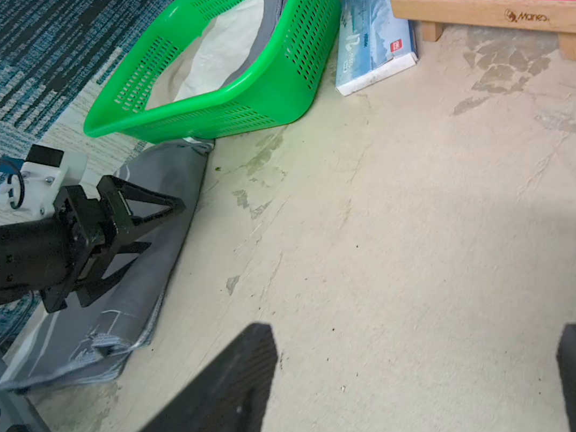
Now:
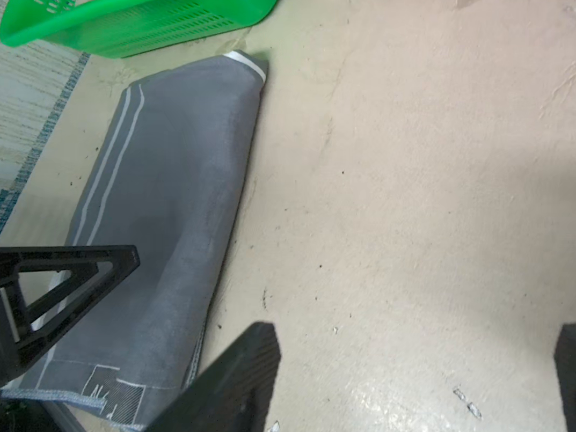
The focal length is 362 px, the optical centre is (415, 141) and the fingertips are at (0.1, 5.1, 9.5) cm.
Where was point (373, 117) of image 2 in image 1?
[385, 199]
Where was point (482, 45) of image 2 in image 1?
[472, 144]
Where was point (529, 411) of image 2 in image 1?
out of view
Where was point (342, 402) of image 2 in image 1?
out of view
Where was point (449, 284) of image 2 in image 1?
[442, 343]
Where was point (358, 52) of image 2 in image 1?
[375, 147]
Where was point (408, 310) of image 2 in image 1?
[407, 368]
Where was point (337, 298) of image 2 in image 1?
[346, 358]
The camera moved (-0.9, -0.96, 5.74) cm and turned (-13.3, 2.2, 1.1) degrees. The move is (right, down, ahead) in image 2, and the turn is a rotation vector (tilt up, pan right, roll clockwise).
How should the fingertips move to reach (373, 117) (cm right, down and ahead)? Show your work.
In image 1: (385, 199)
Lens distortion: small
Corrected for the turn = (385, 199) rotated by (13.3, -2.2, -1.1) degrees = (372, 115)
Shift in y = 115 - 117 = -2 px, too small to triangulate
Depth ~ 26.7 cm
Right of the camera ~ -3.1 cm
Down from the camera ~ -1.6 cm
Offset = (right, down, depth) - fingertips = (-3.1, -1.6, 26.7) - (0.1, 5.1, 9.5) = (-3.2, -6.7, 17.2) cm
Is that point where the fingertips would close? no
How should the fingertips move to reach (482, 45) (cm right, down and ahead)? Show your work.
In image 1: (472, 144)
Lens distortion: small
Corrected for the turn = (472, 144) rotated by (13.3, -2.2, -1.1) degrees = (458, 58)
Shift in x = 458 - 482 = -24 px
Pixels from centre = 458 - 415 = 43 px
Depth = (focal length * move right - pixels from centre * move ahead) / shift = (362 * (-0.9) - 43 * 5.74) / (-24) = (-325.8 - 246.82) / (-24) = -572.62 / (-24) = 23.9 cm
Right of the camera ~ 4.4 cm
Down from the camera ~ -5.9 cm
Offset = (right, down, depth) - fingertips = (4.4, -5.9, 23.9) - (0.1, 5.1, 9.5) = (4.3, -11.0, 14.4) cm
Is that point where the fingertips would close? no
